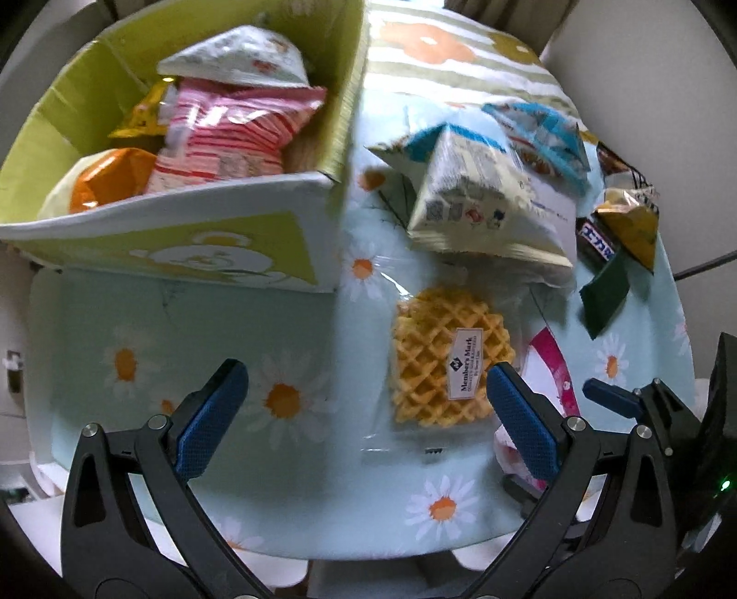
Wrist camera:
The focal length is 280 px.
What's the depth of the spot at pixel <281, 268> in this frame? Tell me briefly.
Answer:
That's 5.1 inches.
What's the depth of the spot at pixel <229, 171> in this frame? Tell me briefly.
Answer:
That's 5.5 inches.
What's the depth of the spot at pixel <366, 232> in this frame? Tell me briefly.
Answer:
That's 7.7 inches.
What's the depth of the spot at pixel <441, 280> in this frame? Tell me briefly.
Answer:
That's 7.5 inches.
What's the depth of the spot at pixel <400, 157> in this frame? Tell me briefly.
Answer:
That's 7.1 inches.
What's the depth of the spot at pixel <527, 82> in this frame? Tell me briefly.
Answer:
That's 23.5 inches.
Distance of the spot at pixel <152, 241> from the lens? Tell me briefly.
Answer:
3.3 inches from the camera.
